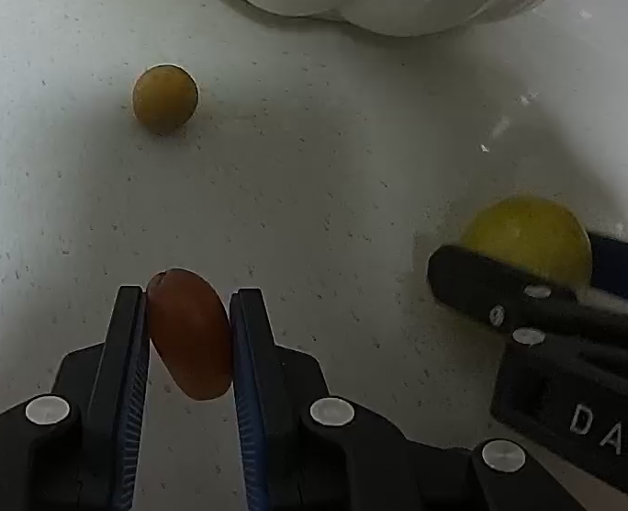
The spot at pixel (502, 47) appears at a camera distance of 27.0 cm.
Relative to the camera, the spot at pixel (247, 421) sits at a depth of 8.9 cm.
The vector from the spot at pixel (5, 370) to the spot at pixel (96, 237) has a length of 4.9 cm.
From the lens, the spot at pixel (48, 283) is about 14.8 cm away.
